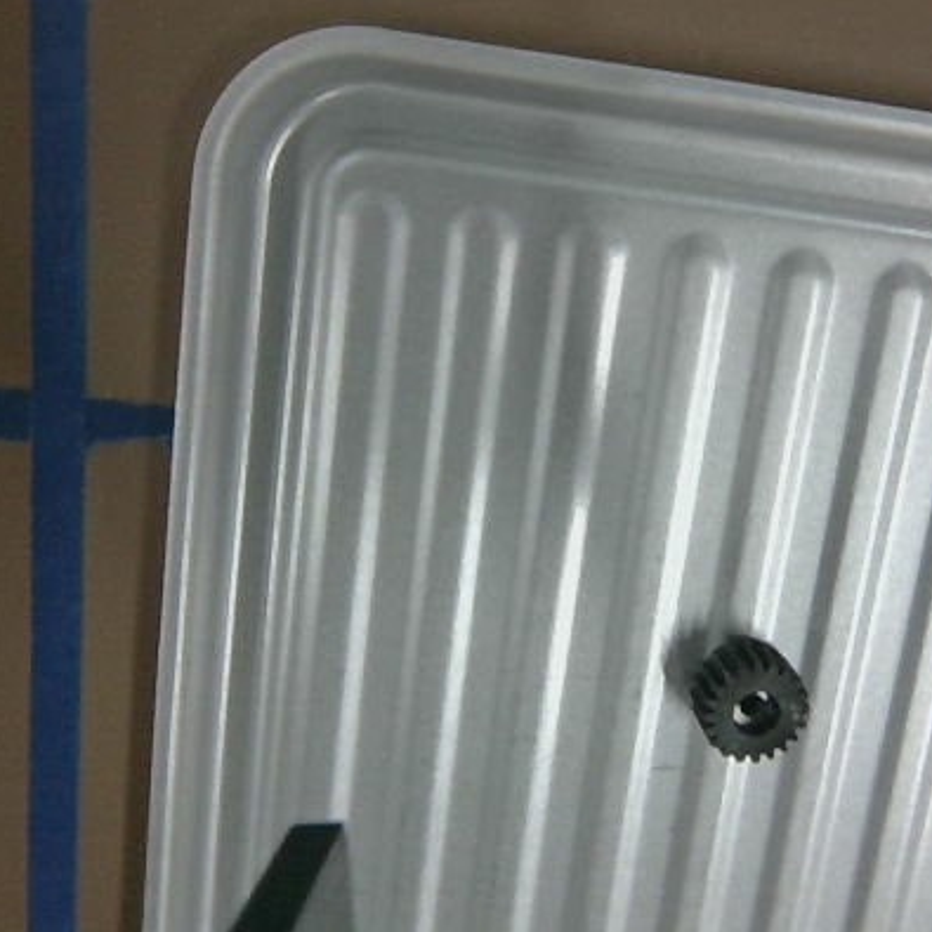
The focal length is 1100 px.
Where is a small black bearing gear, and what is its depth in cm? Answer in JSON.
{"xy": [749, 699], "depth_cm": 21.5}
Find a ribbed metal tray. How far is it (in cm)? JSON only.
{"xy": [593, 369], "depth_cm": 20.7}
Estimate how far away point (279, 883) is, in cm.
12.7
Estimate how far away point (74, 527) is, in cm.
21.0
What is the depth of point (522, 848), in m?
0.23
